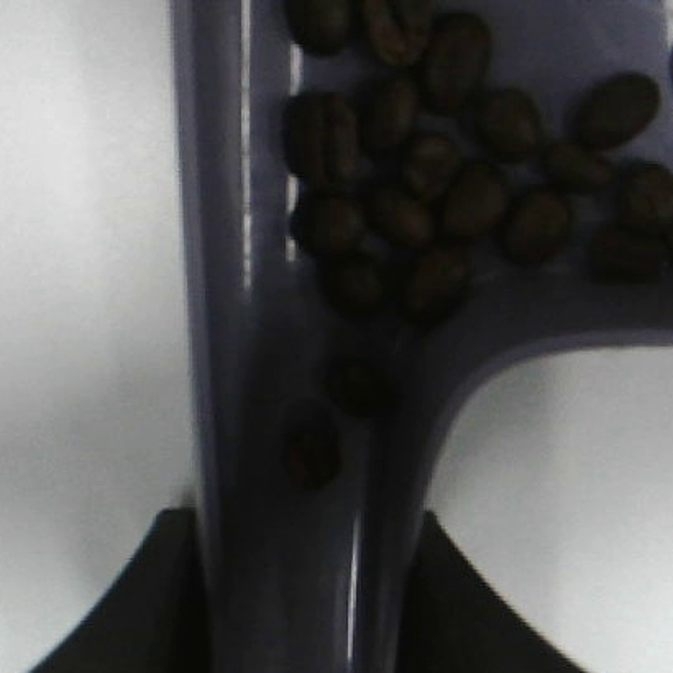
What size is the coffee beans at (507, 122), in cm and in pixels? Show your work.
True size: about 1.1 cm
Edges: (501, 88), (516, 163)
Apparent size = sqrt((516 - 501)^2 + (163 - 88)^2) = 76 px
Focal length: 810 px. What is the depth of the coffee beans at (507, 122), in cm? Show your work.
Depth = focal length * true size / apparent size = 810 * 1.1 / 76 = 11.7 cm
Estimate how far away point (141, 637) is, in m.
0.083
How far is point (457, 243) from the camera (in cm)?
12.1
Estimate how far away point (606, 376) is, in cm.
12.6
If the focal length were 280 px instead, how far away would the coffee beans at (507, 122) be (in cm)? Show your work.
Depth = focal length * true size / apparent size = 280 * 1.1 / 76 = 4.1 cm
